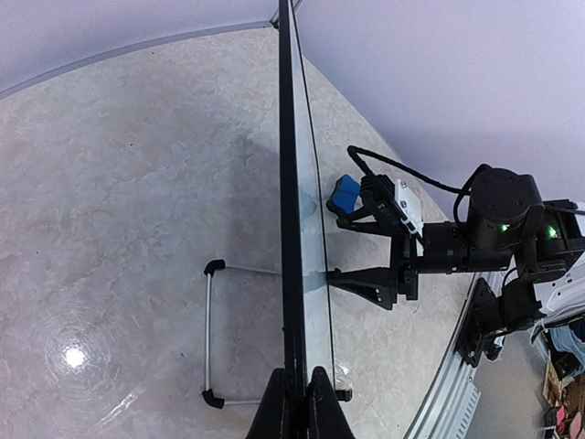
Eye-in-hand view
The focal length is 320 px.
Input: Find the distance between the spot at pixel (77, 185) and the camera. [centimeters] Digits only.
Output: 30.5
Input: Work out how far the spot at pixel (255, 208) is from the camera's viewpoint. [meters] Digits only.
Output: 0.412
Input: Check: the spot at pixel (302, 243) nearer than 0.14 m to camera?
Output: Yes.
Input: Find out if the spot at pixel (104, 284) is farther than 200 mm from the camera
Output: Yes.
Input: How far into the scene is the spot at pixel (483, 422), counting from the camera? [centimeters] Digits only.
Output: 44.4
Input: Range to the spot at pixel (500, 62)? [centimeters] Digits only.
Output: 46.5
